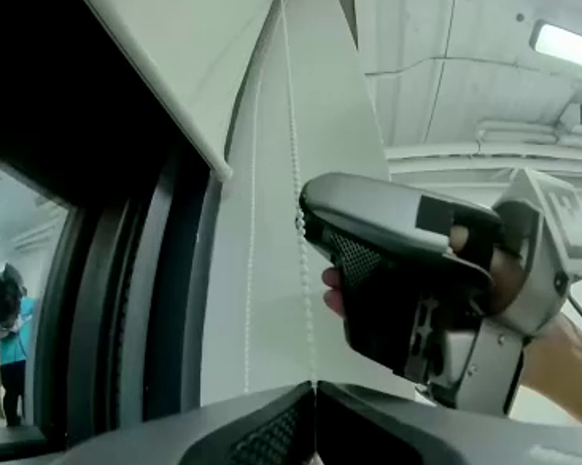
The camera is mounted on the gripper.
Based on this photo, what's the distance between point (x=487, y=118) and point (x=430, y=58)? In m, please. 0.80m
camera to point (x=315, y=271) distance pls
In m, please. 0.25m
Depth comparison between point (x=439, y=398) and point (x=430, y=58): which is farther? point (x=430, y=58)
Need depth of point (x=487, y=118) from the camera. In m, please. 1.59m
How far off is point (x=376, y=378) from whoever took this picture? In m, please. 0.19m
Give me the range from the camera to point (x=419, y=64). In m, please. 1.37m
